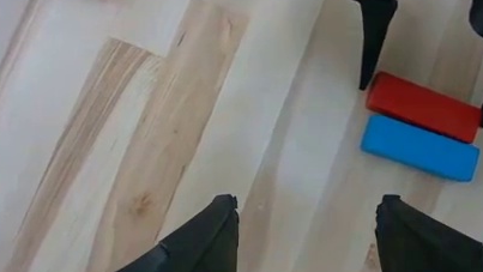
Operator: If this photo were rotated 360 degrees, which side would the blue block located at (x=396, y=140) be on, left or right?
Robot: Right.
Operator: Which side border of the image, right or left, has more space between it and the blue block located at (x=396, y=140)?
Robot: Left.
